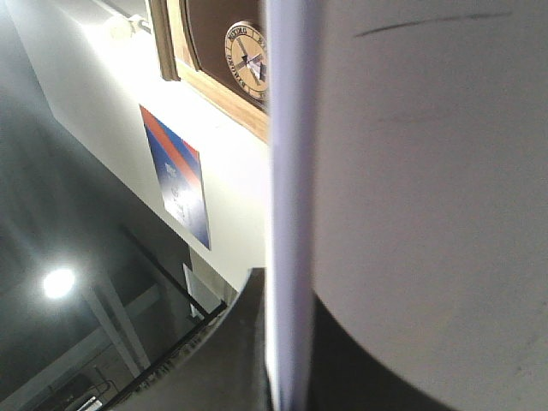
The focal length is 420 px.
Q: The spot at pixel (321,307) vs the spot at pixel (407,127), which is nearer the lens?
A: the spot at pixel (321,307)
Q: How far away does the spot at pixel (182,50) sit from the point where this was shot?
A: 102.6 cm
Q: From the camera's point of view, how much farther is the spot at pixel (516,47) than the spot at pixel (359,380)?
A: 21.5 cm
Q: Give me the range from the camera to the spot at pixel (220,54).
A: 93.1 cm
